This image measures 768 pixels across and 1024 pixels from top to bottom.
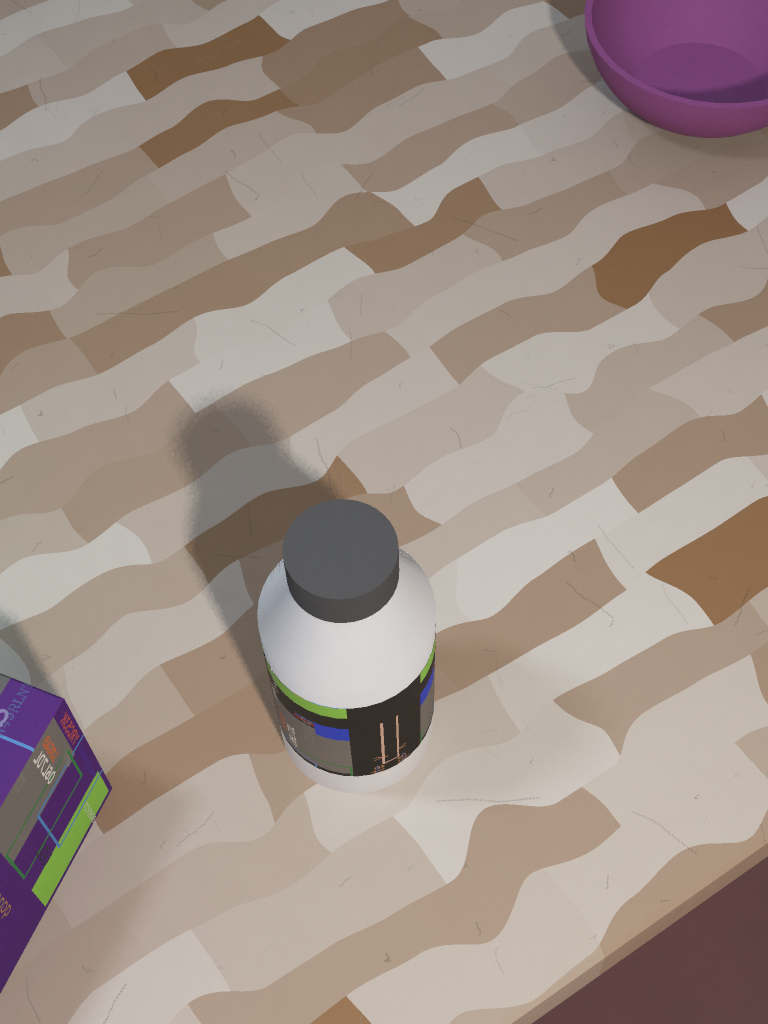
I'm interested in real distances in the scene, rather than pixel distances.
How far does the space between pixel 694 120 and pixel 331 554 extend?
0.295 metres

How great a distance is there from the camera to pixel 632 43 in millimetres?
601

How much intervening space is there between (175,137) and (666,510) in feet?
0.897

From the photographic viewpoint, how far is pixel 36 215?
1.858ft

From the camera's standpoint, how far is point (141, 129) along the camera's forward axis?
0.593 meters

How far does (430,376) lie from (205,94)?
0.615ft

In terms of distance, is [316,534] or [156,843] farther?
[156,843]

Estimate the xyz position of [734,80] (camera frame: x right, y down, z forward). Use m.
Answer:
(0.154, -0.190, 0.595)

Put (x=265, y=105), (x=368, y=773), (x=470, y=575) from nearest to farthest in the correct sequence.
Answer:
(x=368, y=773)
(x=470, y=575)
(x=265, y=105)

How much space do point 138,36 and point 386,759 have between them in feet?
1.256

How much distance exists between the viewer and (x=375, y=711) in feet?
1.239

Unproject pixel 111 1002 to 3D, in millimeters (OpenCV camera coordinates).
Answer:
(-80, 144, 397)

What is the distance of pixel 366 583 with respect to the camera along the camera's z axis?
0.343 m

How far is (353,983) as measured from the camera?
398 mm

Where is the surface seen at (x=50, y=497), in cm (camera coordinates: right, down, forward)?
(-12.1, -0.5, 49.1)

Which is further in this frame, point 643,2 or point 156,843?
point 643,2

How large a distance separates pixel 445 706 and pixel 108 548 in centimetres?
13.3

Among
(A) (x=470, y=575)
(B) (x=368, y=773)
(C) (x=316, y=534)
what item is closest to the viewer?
(C) (x=316, y=534)

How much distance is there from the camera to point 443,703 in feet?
1.460

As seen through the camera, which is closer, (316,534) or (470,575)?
(316,534)

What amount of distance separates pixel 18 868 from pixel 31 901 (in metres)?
0.022

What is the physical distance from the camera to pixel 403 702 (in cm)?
38.3

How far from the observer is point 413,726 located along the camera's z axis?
1.325 feet
